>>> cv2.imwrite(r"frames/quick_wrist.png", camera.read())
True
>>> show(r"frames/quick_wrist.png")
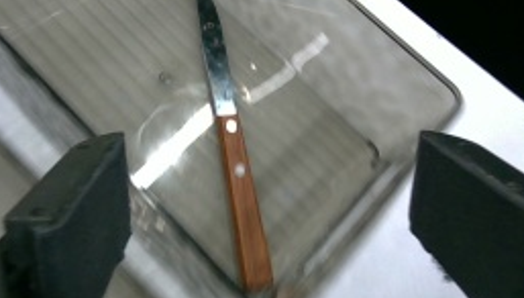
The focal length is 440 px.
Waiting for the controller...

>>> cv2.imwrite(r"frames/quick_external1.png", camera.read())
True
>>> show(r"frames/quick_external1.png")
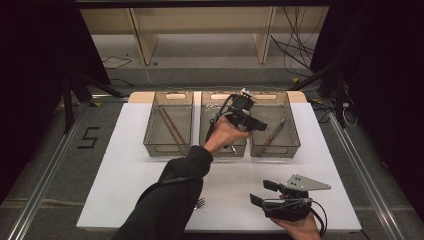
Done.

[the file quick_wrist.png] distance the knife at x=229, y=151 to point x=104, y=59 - 96 millimeters
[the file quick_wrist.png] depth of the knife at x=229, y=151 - 255 millimeters
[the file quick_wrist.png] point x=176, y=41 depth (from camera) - 283 millimeters
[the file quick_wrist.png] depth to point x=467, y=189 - 83 millimeters
